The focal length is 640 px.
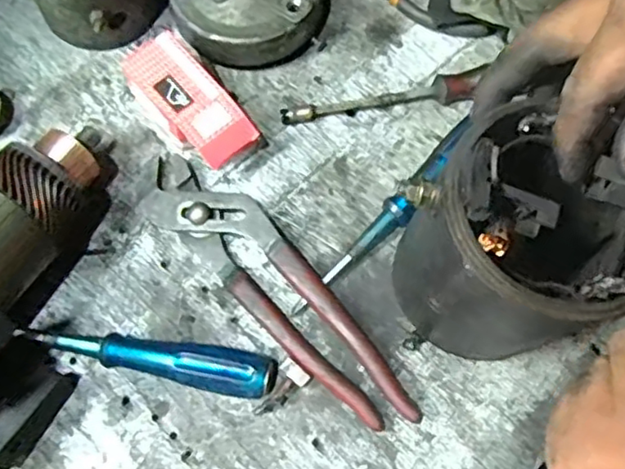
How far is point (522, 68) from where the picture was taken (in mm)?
313

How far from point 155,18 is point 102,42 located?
4.3cm

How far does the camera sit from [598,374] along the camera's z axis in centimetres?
29.0

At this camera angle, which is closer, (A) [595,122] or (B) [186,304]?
(A) [595,122]

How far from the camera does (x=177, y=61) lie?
427 millimetres

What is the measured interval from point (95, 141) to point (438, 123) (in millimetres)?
245

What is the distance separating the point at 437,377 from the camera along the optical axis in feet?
1.367

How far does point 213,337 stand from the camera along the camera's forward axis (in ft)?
1.366

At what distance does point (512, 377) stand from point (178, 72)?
29.7cm

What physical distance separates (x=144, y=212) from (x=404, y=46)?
233mm

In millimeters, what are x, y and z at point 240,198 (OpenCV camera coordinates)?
(-48, -24, 428)

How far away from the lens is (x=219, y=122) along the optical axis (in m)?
0.419

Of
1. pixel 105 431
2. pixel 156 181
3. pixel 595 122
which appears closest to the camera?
pixel 595 122

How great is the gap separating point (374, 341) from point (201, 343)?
0.368 feet

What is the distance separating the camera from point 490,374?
419 millimetres

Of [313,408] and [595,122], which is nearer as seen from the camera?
[595,122]

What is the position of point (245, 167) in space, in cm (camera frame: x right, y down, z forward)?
(-4.8, -4.8, 45.5)

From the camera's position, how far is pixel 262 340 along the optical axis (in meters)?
0.416

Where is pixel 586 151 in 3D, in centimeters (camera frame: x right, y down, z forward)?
(12.4, -3.8, 29.3)

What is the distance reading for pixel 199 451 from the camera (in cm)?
39.5

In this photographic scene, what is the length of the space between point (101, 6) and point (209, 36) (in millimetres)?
75

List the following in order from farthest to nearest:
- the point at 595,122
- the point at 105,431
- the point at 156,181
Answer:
the point at 156,181 → the point at 105,431 → the point at 595,122

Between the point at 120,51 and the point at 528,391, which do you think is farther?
the point at 120,51
